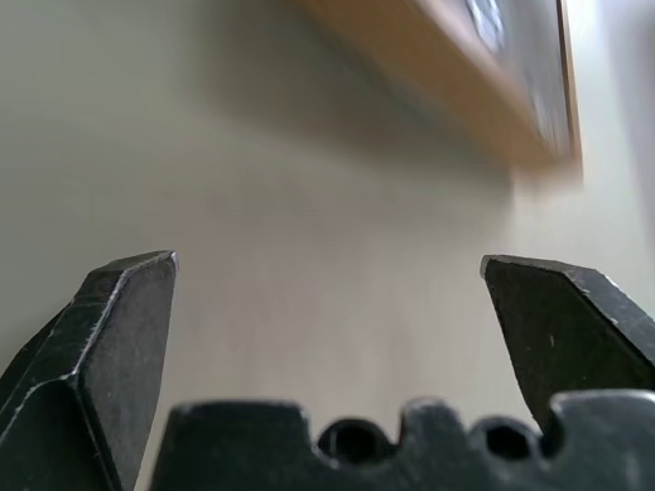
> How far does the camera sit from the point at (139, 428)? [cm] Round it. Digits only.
8
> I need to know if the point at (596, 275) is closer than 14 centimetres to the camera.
yes
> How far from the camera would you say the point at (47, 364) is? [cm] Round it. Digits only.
6
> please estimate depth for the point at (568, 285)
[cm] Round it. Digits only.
8
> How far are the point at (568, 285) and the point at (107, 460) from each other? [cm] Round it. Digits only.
7
